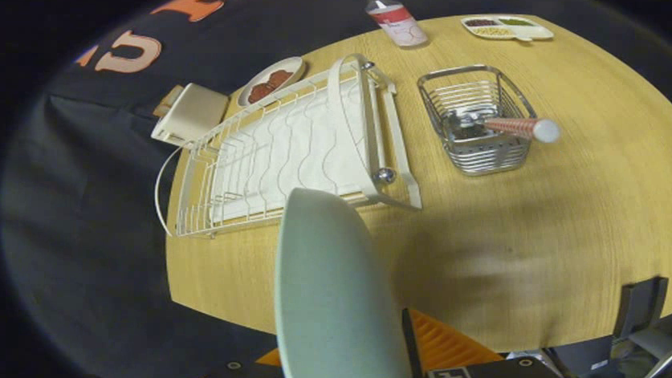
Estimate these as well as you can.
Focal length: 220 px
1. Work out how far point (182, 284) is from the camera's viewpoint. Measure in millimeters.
534 mm
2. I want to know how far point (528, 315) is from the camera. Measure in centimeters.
14.2 cm
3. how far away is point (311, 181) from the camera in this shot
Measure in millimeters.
361 mm
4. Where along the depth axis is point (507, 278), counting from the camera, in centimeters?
17.2 cm
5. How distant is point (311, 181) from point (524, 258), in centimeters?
31.6 cm
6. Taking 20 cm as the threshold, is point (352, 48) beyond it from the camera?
Yes
